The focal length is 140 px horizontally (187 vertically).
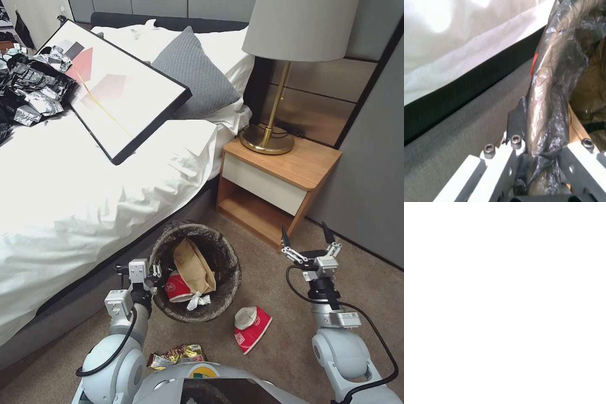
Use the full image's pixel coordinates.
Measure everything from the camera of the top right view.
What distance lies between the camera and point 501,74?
36.3 centimetres

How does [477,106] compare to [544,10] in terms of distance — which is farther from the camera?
[477,106]

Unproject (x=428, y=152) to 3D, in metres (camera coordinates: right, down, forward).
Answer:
(-0.134, 0.068, 0.253)

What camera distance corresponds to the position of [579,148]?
0.273ft

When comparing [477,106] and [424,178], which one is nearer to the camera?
[424,178]

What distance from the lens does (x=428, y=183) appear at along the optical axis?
0.284 metres

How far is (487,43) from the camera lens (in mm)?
176

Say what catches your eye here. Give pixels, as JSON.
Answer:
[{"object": "crinkled liner", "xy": [548, 106]}]

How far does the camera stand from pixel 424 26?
11.6 centimetres

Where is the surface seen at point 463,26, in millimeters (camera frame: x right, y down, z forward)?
(-41, -55, 140)

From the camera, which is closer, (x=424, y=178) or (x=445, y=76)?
(x=445, y=76)

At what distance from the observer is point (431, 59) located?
13.7cm

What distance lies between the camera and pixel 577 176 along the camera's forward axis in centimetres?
7.9

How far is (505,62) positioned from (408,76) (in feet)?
0.801

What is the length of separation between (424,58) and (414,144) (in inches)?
5.90

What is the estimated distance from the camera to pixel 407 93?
141 millimetres

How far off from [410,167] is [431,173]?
4.6cm

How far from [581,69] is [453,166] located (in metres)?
0.304
